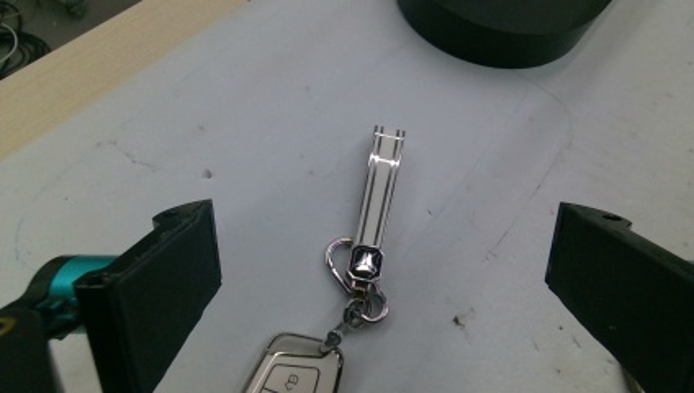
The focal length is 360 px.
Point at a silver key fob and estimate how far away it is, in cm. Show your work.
Pixel: (295, 369)
Opposite edges: (259, 362), (342, 362)
Span in pixels = 342 - 259 = 83 px
Actual span ≈ 3.6 cm
Depth = focal length * actual span / span in pixels = 360 * 3.6 / 83 = 15.6 cm
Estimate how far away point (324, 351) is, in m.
0.153
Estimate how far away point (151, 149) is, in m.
0.207
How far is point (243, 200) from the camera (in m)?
0.196
